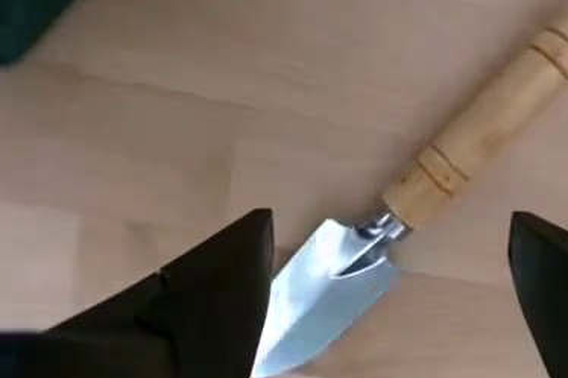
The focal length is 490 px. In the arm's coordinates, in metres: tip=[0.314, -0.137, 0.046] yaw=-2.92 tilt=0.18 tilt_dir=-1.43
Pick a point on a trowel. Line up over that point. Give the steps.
Trowel: pixel (436, 189)
Going straight down, the gripper lands at: (378, 172)
Error right in the image ≈ 0.019 m
Error up in the image ≈ -0.004 m
Image right, in the arm's axes = (cos(yaw), sin(yaw)) = (cos(-2.92), sin(-2.92)) = (-0.976, -0.220)
Image up, in the arm's axes = (-sin(yaw), cos(yaw)) = (0.220, -0.976)
Move = error right · image right + error up · image up = 0.019 · (-0.976, -0.220) + (-0.004) · (0.220, -0.976) = (-0.019, 0.000) m
New position = tip + move = (0.314, -0.137) + (-0.019, 0.000) = (0.295, -0.137) m
Distance to move = √((-0.019)² + 0.000²) = 0.019 m
Lined up before moving (within 0.02 m)? 0.019 < 0.02, so yes
